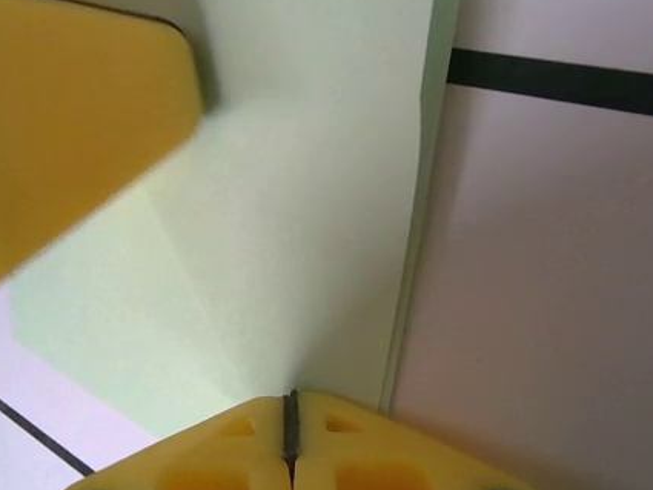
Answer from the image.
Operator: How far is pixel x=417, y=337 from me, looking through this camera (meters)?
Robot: 0.083 m
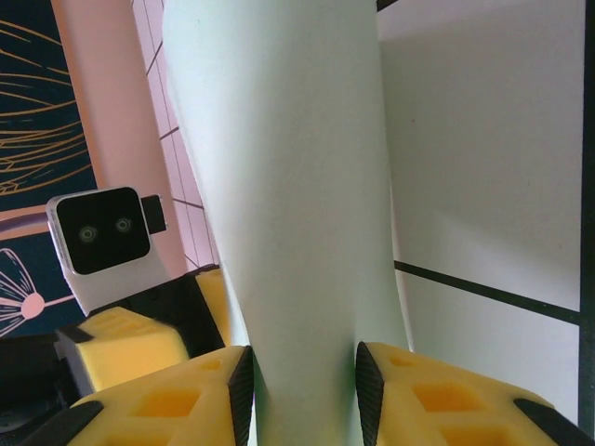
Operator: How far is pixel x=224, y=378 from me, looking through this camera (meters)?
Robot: 0.072 m
